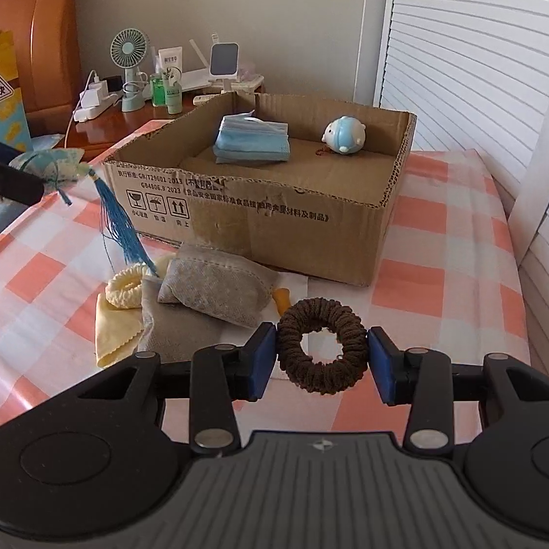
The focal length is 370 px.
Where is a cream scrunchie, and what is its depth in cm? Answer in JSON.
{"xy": [127, 287], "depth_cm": 25.5}
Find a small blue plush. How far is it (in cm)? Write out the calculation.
Pixel: (344, 136)
Endpoints: (329, 123), (362, 147)
Size in the image = √((362 - 329)² + (147 - 123)²) = 41 px
Physical size ≈ 5.0 cm
Depth = focal length × physical size / size in the image = 370 × 5.0 / 41 = 45.1 cm
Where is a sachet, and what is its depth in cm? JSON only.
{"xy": [59, 163], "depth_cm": 17.0}
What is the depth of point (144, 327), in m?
0.21
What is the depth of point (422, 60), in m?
0.69
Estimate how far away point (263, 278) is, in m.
0.27
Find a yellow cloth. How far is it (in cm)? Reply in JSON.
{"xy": [115, 337], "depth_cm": 22.7}
